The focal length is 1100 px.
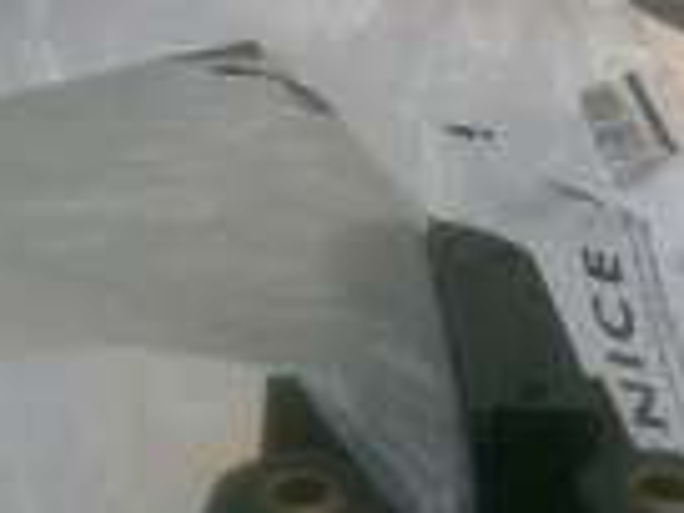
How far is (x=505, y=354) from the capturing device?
8.7 centimetres

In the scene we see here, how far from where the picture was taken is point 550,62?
13.01 inches

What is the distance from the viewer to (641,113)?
336 mm

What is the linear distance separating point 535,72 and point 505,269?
0.229 metres

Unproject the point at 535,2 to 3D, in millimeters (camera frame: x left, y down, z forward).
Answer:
(-59, -77, 333)

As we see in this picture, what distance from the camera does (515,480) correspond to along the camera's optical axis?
0.079 metres

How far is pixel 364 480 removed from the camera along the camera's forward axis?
7.5 cm

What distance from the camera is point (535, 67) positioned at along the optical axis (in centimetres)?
32.7

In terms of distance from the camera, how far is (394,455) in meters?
0.081

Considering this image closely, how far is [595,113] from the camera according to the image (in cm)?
33.1

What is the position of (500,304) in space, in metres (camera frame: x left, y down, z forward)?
(-0.014, 0.004, 0.096)

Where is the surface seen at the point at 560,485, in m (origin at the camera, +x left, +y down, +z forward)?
(-0.016, 0.016, 0.079)

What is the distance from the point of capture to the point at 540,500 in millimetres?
79
